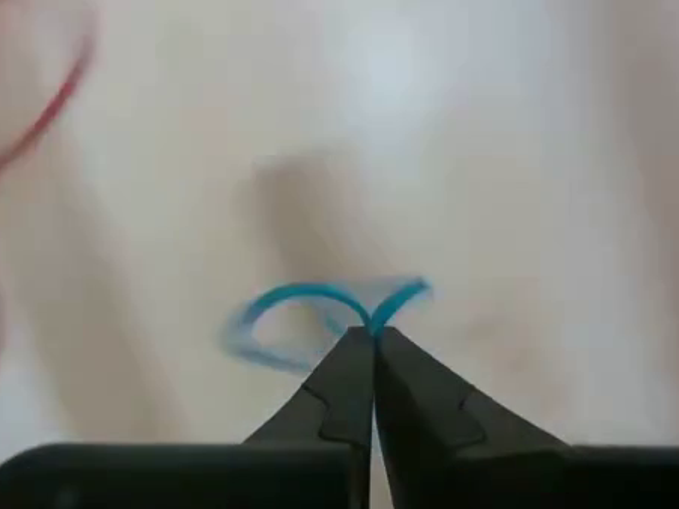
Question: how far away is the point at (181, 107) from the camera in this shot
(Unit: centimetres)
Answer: I'd estimate 16.3 centimetres.

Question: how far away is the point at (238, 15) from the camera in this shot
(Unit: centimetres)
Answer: I'd estimate 16.2 centimetres.

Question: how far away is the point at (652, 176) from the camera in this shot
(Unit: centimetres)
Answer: I'd estimate 18.4 centimetres.

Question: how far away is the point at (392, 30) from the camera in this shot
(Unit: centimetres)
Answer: I'd estimate 16.8 centimetres.

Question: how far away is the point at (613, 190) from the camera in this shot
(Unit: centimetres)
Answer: I'd estimate 18.2 centimetres.

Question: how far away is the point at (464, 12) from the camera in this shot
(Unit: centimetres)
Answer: I'd estimate 17.0 centimetres.

